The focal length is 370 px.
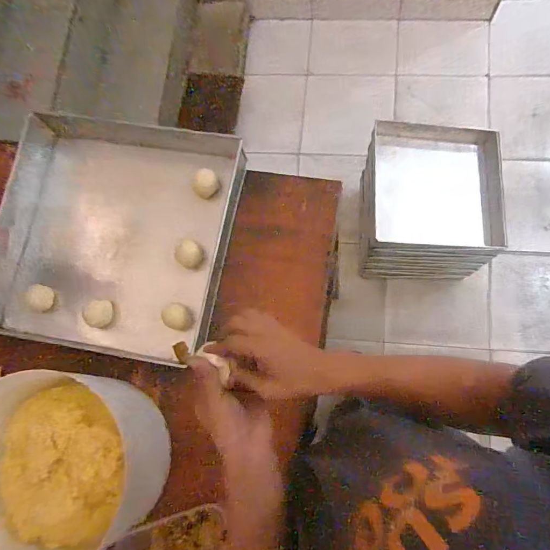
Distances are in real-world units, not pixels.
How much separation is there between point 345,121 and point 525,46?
836mm

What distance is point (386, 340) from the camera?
146.5 centimetres

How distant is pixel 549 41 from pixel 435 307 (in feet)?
4.287

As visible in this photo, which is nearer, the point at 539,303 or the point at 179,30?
the point at 539,303

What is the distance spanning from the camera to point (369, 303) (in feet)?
4.872

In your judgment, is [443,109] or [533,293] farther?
[443,109]

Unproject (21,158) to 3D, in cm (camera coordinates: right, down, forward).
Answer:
(-45.7, -20.5, 76.2)

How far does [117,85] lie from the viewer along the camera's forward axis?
1511 mm

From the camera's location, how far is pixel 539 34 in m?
1.668

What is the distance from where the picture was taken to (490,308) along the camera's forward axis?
1.412m

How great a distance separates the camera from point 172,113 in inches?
64.62

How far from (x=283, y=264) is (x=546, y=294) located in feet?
4.071

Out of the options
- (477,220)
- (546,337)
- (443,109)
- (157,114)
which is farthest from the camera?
(443,109)

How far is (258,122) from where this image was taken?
5.797ft

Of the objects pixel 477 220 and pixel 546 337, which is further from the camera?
pixel 546 337

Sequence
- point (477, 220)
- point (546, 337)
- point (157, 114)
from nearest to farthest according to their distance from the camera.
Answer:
point (477, 220)
point (546, 337)
point (157, 114)

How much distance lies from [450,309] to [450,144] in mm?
597

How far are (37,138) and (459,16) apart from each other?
1751mm

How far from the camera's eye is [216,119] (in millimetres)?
1710

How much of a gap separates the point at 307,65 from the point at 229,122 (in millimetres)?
447

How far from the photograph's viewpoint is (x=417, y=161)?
1.257 m

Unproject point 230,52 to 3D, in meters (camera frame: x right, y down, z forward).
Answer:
(-0.179, -0.964, 1.803)

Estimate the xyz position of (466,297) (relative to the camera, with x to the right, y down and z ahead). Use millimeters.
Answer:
(750, 90, 1382)
